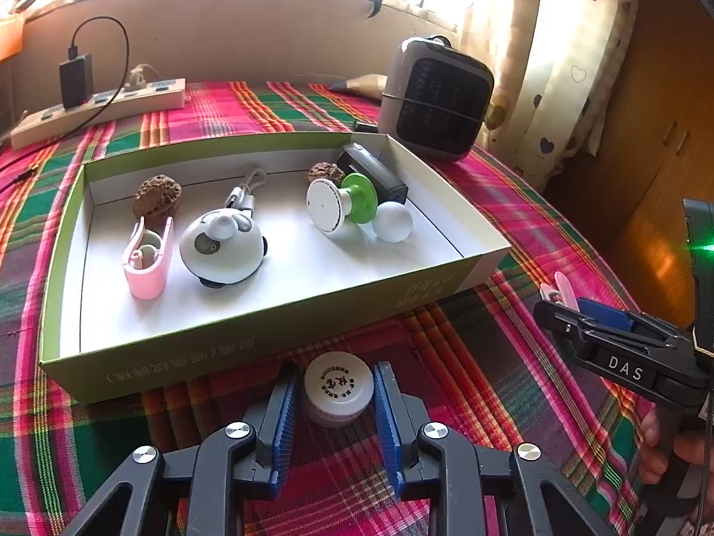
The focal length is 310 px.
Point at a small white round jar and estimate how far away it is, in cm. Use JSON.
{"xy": [337, 394], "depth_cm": 10.9}
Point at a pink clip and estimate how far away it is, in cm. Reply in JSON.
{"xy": [147, 261], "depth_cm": 13.5}
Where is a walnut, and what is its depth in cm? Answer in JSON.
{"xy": [157, 193], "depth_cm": 14.8}
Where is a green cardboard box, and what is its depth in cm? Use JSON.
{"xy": [243, 343], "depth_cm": 11.1}
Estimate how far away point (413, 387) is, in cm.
13.8
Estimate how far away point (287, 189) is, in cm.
21.3
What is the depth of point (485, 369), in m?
0.15
